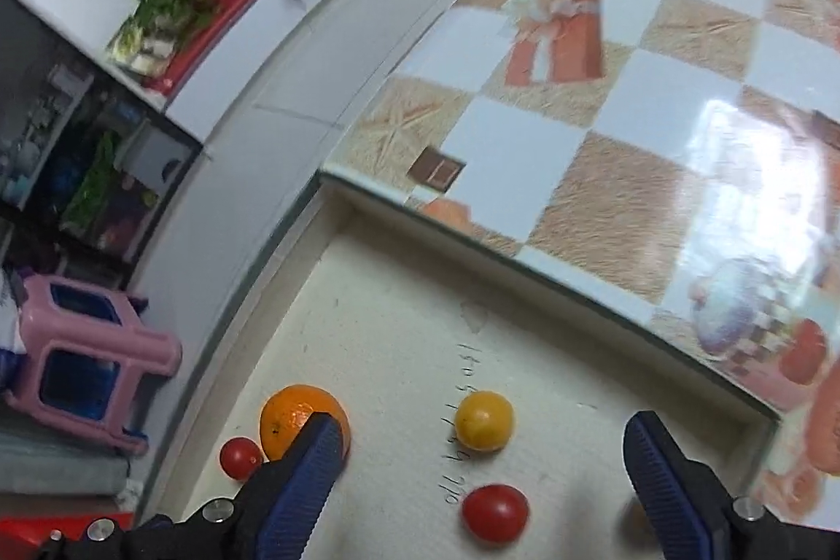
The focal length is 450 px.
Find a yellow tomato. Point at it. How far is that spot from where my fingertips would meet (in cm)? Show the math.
Where the fingertips would meet: at (485, 425), depth ≈ 12.9 cm
Yellow tomato: at (485, 422), depth ≈ 14.9 cm
Ahead = object depth − fingertip depth = 14.9 − 12.9 = 2.0 cm
Right of the fingertips ≈ 0.0 cm
Down from the fingertips ≈ 0.4 cm
Total distance = √(ahead² + right² + down²) = √(2.0² + 0.0² + 0.4²) = 2.0 cm
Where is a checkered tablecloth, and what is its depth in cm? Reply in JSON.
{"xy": [712, 110], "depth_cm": 18.3}
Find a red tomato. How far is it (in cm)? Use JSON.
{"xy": [494, 513], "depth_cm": 13.8}
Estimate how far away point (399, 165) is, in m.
0.217
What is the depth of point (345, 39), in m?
1.171
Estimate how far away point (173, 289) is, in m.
1.079
